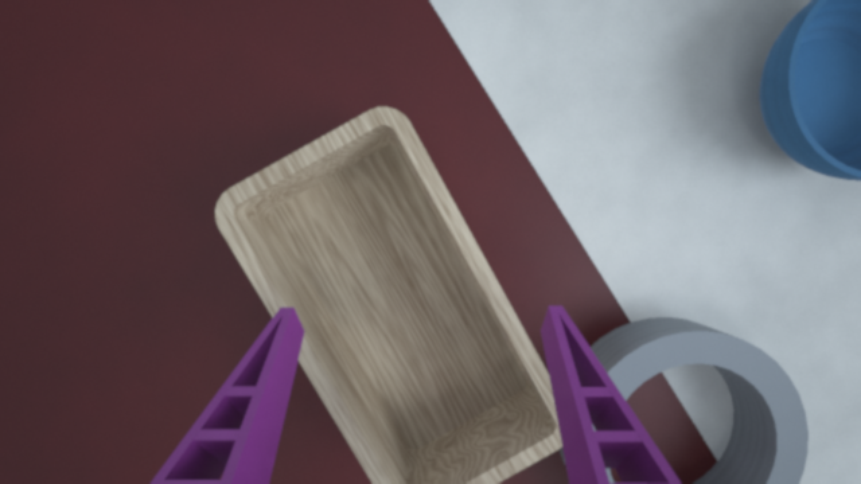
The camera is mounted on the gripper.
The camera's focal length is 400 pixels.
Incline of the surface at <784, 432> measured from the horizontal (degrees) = 0
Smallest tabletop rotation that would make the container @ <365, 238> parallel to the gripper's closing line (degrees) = 61
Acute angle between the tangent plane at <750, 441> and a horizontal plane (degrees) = 90
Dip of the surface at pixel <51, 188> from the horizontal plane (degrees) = 0
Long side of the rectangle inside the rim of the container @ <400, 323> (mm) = 130
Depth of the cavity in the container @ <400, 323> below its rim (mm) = 39
